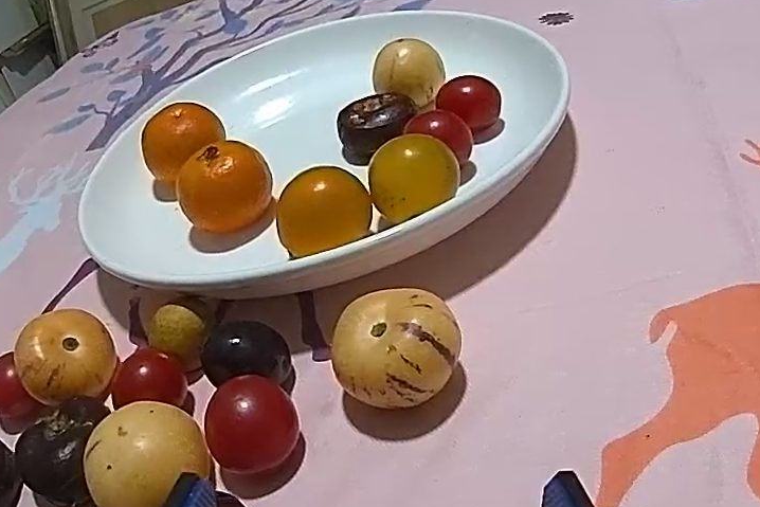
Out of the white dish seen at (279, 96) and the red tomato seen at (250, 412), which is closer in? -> The red tomato
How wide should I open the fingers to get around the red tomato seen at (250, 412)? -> About 3.0 centimetres
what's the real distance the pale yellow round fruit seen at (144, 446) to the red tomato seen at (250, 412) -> About 3.5 centimetres
